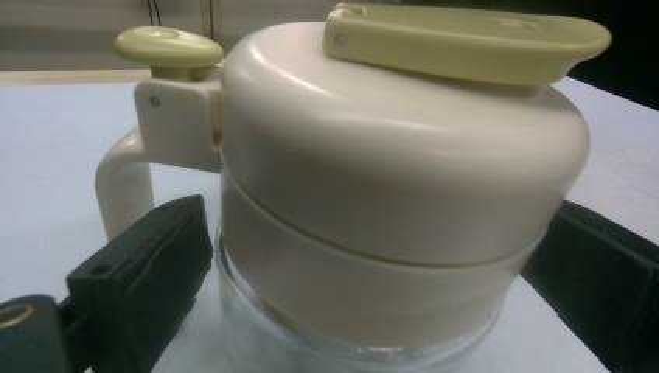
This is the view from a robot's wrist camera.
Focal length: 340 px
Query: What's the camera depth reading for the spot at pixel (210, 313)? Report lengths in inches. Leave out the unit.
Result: 5.7
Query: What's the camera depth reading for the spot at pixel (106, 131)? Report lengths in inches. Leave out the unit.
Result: 9.5
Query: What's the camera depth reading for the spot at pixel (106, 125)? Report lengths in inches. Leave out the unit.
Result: 9.8
